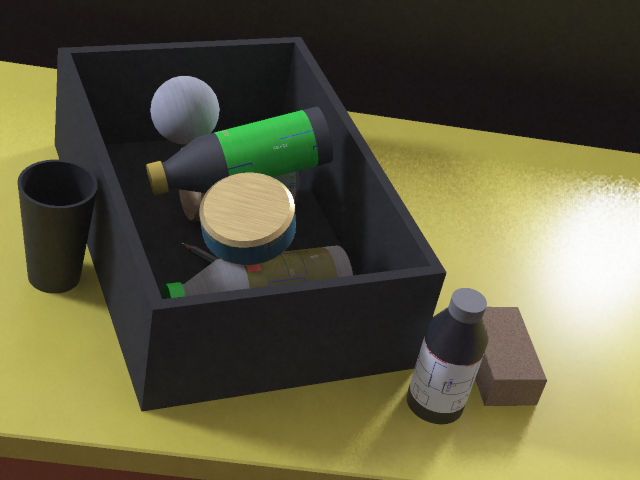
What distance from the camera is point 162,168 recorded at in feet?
3.690

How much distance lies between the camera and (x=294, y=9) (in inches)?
58.55

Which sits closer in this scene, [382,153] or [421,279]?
[421,279]

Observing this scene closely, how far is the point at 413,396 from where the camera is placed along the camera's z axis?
1.078m

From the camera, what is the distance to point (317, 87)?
1254 millimetres

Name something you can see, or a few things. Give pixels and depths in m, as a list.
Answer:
- box (509, 361): 1.104 m
- cup (56, 225): 1.059 m

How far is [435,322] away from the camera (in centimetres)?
103.6

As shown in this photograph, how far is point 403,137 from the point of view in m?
1.412

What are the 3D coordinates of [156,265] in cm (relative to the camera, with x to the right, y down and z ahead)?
(-15.7, 2.4, 117.0)

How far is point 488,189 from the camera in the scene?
1362mm

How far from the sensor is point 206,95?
3.850 feet

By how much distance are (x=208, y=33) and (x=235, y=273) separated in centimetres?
52.0

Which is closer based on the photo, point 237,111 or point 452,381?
point 452,381

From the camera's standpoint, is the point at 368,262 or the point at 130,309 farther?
the point at 368,262

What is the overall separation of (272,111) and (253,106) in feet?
0.082

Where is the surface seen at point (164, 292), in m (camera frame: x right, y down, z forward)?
(-0.139, 0.047, 1.089)

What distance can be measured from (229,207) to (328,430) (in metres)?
0.214

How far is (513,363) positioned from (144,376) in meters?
0.334
